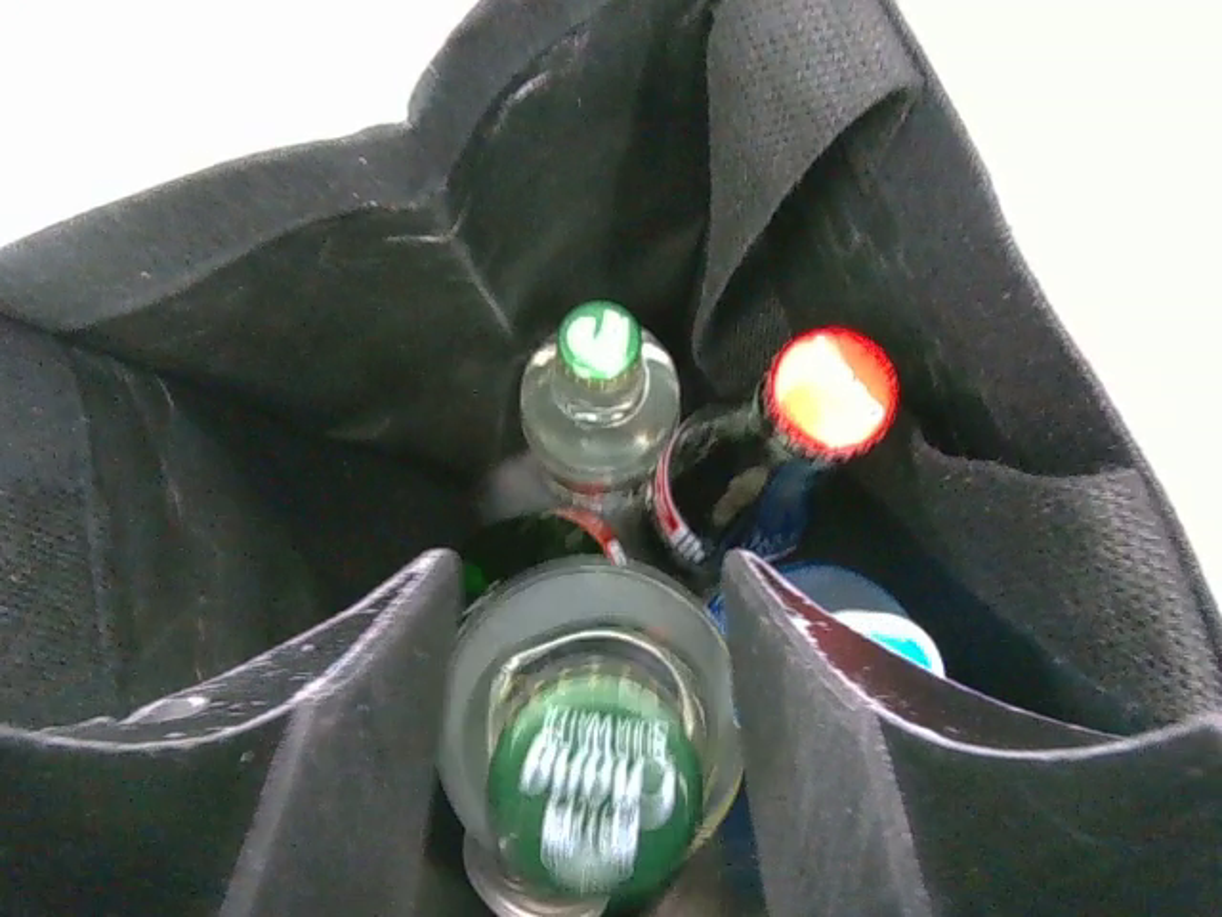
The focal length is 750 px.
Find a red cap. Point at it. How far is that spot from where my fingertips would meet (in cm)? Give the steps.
Where the fingertips would meet: at (592, 566), depth ~ 14.9 cm
Red cap: at (833, 383), depth ~ 15.0 cm
Ahead = object depth - fingertip depth = 15.0 - 14.9 = 0.1 cm
Right of the fingertips ~ 4.8 cm
Down from the fingertips ~ -3.7 cm
Total distance = sqrt(ahead**2 + right**2 + down**2) = sqrt(0.1**2 + 4.8**2 + (-3.7)**2) = 6.1 cm
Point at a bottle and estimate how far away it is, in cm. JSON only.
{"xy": [825, 419], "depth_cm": 14.9}
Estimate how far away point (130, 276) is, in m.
0.157
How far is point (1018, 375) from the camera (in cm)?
13.2
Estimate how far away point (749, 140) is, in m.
0.163
